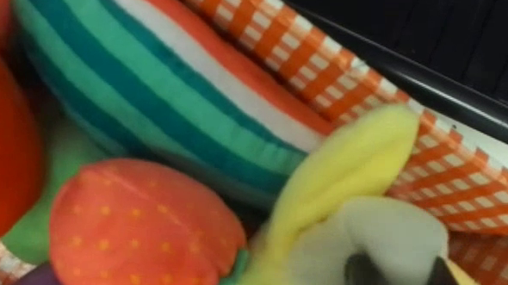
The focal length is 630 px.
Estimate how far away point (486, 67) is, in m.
0.30
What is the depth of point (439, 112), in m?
0.28
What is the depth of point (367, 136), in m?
0.18
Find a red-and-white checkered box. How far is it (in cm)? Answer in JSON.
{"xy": [249, 10], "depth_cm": 18.8}
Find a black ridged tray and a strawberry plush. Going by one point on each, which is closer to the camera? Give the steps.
Black ridged tray: at (498, 10), depth ≈ 29.6 cm
Strawberry plush: at (136, 241), depth ≈ 16.9 cm
Depths: 16.9 < 29.6
Answer: strawberry plush
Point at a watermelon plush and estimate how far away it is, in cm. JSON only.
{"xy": [162, 77], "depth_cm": 18.1}
